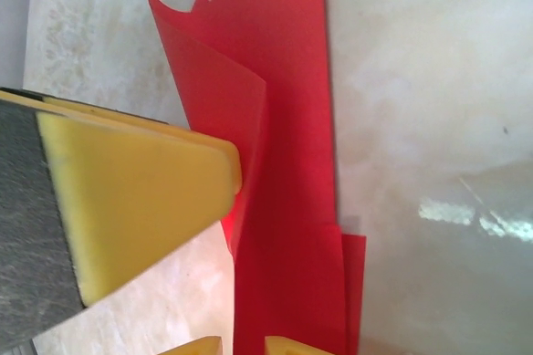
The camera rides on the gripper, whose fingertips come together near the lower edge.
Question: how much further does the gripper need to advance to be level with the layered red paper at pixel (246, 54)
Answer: roughly 2.5 in

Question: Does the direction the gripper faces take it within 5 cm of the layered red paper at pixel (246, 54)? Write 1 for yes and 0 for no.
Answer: 0

